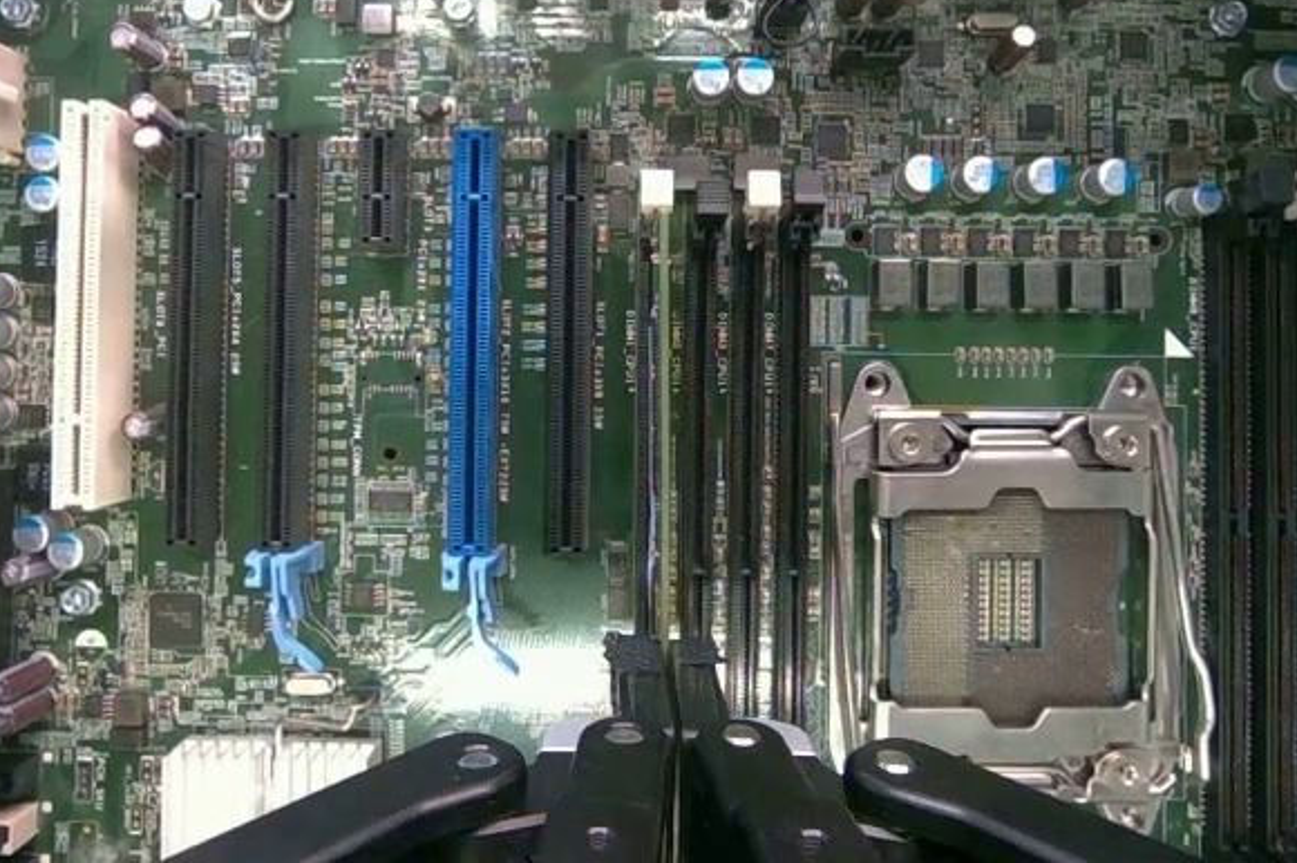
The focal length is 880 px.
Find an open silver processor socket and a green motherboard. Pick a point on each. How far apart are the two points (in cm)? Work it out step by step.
Open silver processor socket: pixel (1014, 573), depth ≈ 19.3 cm
Green motherboard: pixel (396, 59), depth ≈ 20.1 cm
Offset across the image ≈ 18.0 cm
Depth offset = 20.1 − 19.3 = 0.8 cm
Distance = √(offset across the image² + depth offset²) = √(18.0² + 0.8²) = 18.0 cm
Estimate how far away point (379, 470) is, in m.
0.198
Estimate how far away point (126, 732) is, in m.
0.197
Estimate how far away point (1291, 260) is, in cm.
19.3
